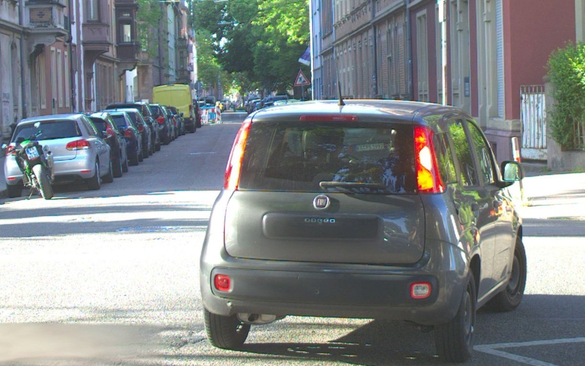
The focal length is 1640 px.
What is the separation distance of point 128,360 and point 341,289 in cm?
135

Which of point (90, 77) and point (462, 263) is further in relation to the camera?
point (90, 77)

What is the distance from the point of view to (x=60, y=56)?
5896 centimetres

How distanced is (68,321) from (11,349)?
132 centimetres

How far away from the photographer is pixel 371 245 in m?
9.23

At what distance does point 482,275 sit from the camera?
9743 mm

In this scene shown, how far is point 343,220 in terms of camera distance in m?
9.26

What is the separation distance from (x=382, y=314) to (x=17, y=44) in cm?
4050

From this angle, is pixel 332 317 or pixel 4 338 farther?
pixel 4 338

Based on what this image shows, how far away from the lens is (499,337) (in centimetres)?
1071

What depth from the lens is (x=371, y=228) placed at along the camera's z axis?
9225 mm

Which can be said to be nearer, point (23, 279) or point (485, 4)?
point (23, 279)

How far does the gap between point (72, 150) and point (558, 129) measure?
8.87m

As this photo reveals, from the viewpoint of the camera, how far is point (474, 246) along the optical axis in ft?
30.2

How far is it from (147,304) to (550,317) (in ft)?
9.76

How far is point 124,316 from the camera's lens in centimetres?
1164

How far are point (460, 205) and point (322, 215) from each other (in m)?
0.78

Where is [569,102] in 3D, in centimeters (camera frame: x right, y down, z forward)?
(487, -140, 2883)

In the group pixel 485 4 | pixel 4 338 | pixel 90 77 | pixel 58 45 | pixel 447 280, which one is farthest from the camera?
pixel 90 77

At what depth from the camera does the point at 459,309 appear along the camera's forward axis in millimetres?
9142

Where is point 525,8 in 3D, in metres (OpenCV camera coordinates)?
(4.31, -3.21, 30.30)

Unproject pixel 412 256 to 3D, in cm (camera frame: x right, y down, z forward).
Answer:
(67, 41, 918)

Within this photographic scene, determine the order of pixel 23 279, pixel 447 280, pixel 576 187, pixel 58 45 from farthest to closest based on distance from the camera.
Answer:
1. pixel 58 45
2. pixel 576 187
3. pixel 23 279
4. pixel 447 280
